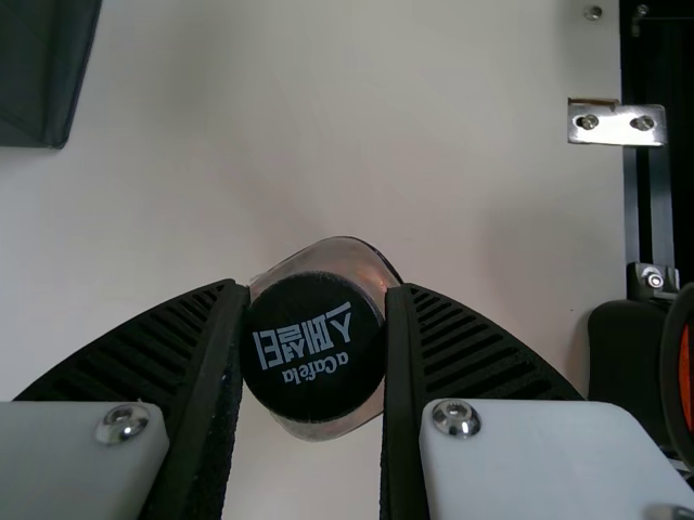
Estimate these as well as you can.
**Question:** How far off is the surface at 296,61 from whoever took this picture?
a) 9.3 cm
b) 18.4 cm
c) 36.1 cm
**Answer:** c)

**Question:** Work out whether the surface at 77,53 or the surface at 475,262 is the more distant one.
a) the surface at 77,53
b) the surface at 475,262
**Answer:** a)

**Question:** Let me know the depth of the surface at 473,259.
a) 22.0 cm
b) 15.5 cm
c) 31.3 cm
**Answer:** c)

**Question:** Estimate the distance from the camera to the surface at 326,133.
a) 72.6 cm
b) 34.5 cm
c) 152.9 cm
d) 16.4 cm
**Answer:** b)

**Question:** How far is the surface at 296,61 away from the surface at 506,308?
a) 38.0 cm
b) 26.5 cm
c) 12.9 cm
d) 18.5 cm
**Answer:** b)

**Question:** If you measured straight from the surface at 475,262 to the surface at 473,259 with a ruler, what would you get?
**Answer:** 0.3 cm

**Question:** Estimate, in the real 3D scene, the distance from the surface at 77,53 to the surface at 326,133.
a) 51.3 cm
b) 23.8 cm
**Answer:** b)

